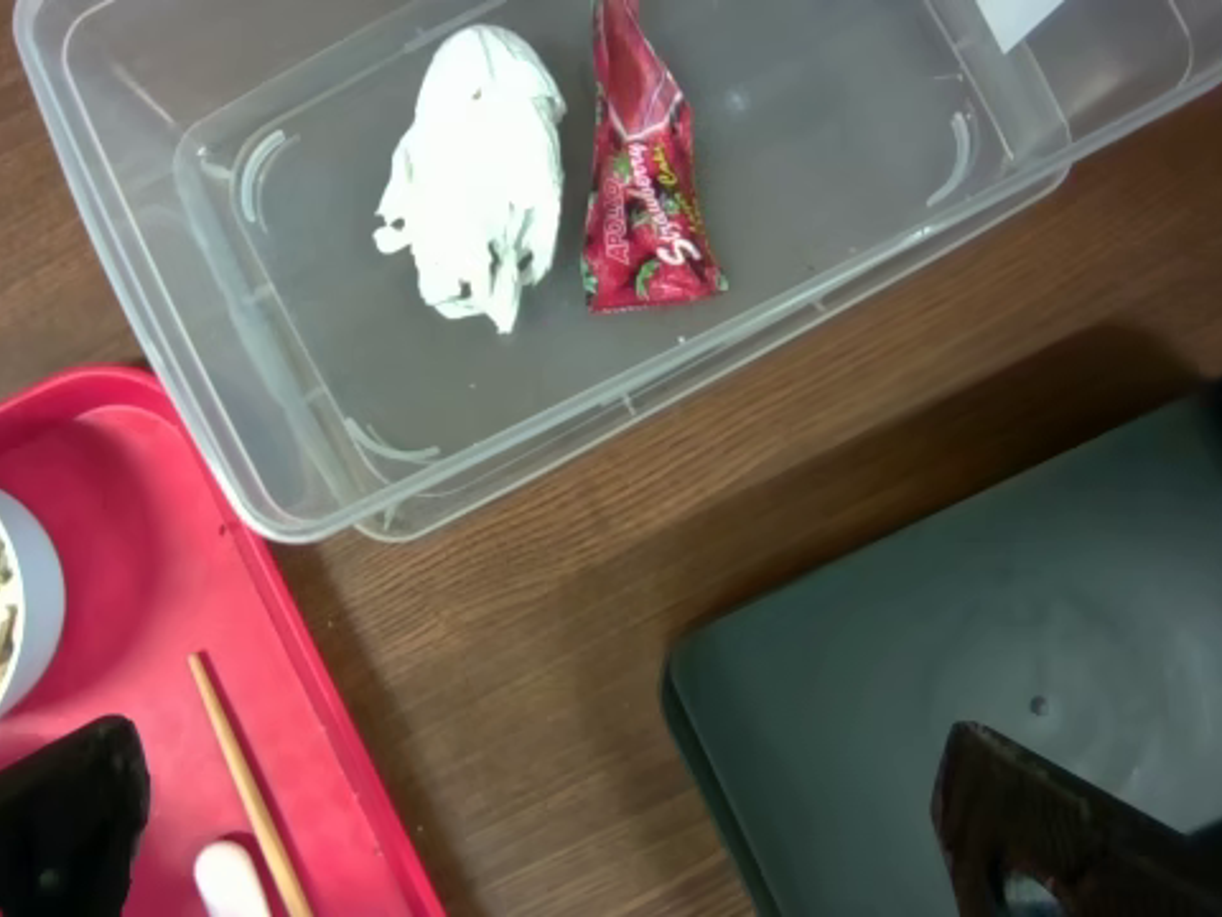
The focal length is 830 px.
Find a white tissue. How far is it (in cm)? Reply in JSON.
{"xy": [477, 174], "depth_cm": 30.2}
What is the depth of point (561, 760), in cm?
31.8
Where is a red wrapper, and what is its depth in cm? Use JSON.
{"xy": [645, 253], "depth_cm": 31.1}
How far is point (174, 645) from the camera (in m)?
0.321
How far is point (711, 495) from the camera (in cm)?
32.4
